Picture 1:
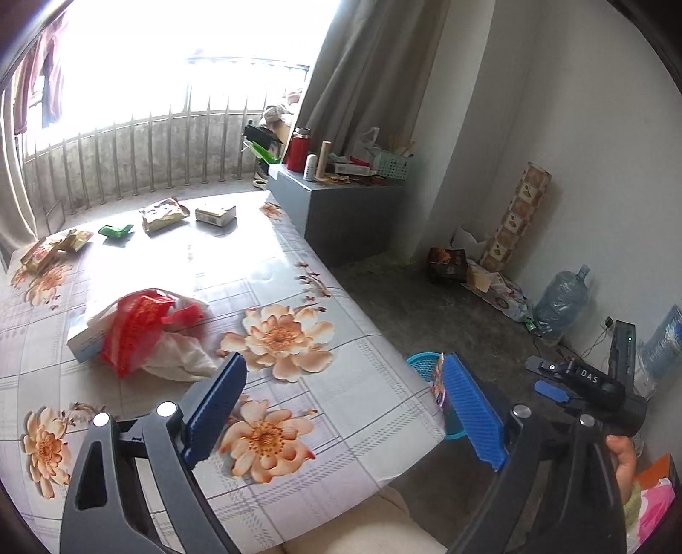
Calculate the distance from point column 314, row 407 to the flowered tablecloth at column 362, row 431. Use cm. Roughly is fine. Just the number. 6
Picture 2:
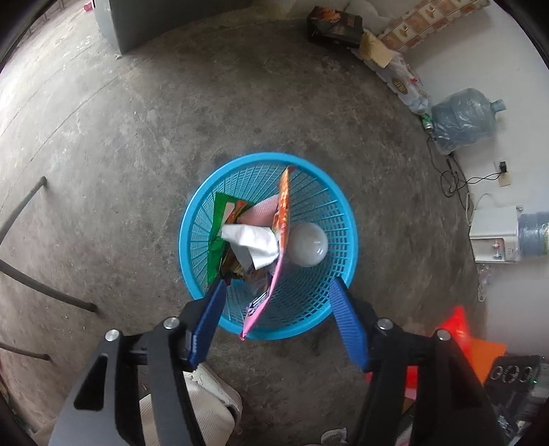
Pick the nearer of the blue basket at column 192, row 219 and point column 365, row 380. blue basket at column 192, row 219
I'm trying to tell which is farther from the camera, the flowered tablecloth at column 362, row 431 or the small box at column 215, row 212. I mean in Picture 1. small box
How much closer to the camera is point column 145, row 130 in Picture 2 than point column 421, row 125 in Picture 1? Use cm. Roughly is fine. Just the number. 73
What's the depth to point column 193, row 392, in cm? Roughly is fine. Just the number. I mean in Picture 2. 30
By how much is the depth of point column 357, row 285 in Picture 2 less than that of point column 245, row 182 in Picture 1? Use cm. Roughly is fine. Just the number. 138
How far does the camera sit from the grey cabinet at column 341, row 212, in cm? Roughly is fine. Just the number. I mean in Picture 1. 106
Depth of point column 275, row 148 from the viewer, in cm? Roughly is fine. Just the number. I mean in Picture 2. 52
